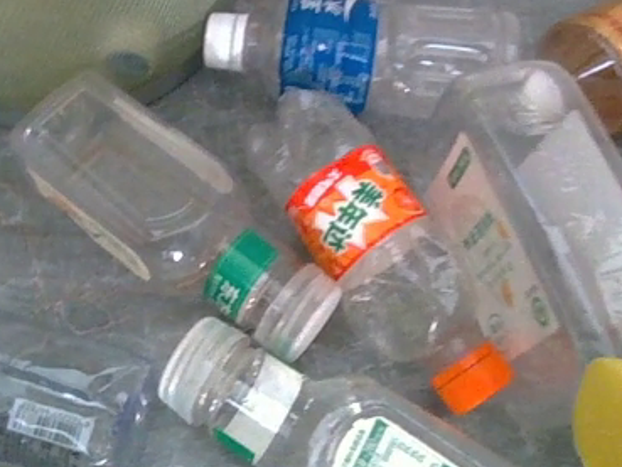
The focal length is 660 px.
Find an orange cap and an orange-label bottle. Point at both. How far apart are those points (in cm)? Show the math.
Orange cap: pixel (482, 371), depth ≈ 25.9 cm
Orange-label bottle: pixel (354, 199), depth ≈ 28.1 cm
Offset across the image ≈ 8.2 cm
Depth offset = 28.1 − 25.9 = 2.2 cm
Total distance = √(offset across the image² + depth offset²) = √(8.2² + 2.2²) = 8.5 cm
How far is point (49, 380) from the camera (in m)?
0.264
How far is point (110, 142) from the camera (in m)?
0.305
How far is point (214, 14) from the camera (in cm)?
35.4
